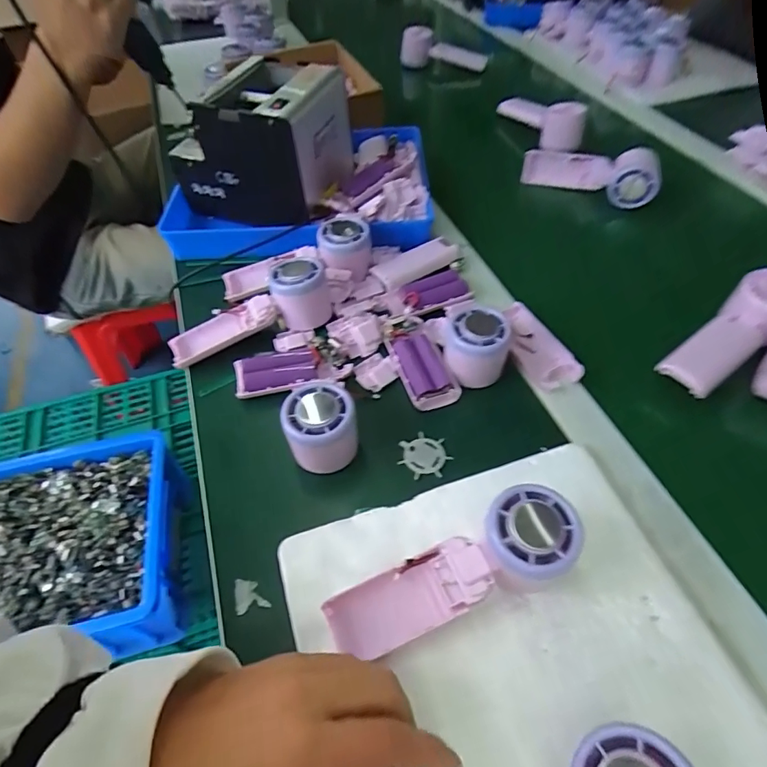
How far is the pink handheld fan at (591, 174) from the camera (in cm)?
61.3
